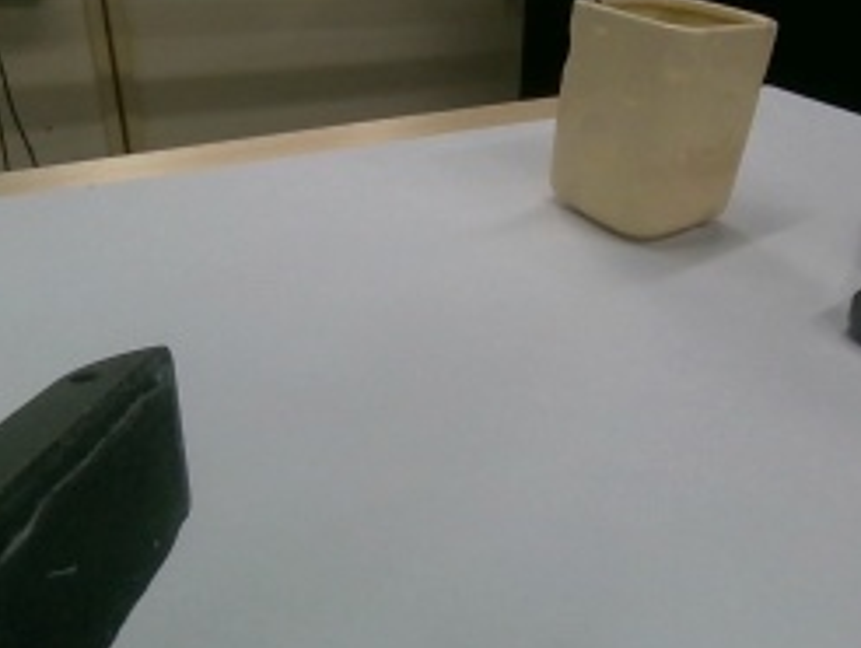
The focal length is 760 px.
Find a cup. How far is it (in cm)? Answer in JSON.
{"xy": [666, 57], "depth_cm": 34.5}
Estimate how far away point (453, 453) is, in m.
0.251
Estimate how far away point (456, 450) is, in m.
0.253
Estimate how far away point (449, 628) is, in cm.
19.5
